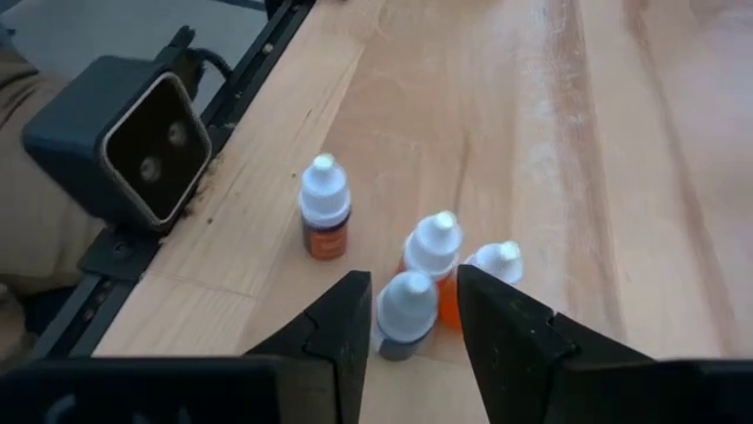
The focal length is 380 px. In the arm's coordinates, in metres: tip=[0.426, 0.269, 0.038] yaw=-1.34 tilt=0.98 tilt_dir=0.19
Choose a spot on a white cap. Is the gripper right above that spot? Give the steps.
White cap: pixel (325, 192)
Where the gripper would land: (414, 279)
Gap right in the picture ~ -0.028 m
Gap up in the picture ~ 0.027 m
Picture right, in the arm's axes = (cos(yaw), sin(yaw)) = (cos(-1.34), sin(-1.34)) = (0.229, -0.973)
Picture up, in the arm's axes = (-sin(yaw), cos(yaw)) = (0.973, 0.229)
Move = gap right * picture right + gap up * picture up = -0.028 * (0.229, -0.973) + 0.027 * (0.973, 0.229) = (0.020, 0.033) m
Target = tip + move = (0.426, 0.269) + (0.020, 0.033) = (0.446, 0.302) m
Distance to move = sqrt(0.020**2 + 0.033**2) = 0.039 m
Lined up (within 0.02 m)? 0.039 >= 0.02, so no
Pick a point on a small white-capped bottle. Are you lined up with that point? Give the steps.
Small white-capped bottle: pixel (430, 258)
Where the gripper would land: (414, 279)
Gap right in the picture ~ 0.005 m
Gap up in the picture ~ 0.008 m
Picture right, in the arm's axes = (cos(yaw), sin(yaw)) = (cos(-1.34), sin(-1.34)) = (0.229, -0.973)
Picture up, in the arm's axes = (-sin(yaw), cos(yaw)) = (0.973, 0.229)
Move = gap right * picture right + gap up * picture up = 0.005 * (0.229, -0.973) + 0.008 * (0.973, 0.229) = (0.009, -0.003) m
Target = tip + move = (0.426, 0.269) + (0.009, -0.003) = (0.435, 0.266) m
Distance to move = sqrt(0.009**2 + (-0.003)**2) = 0.009 m
Lined up (within 0.02 m)? 0.009 < 0.02, so yes
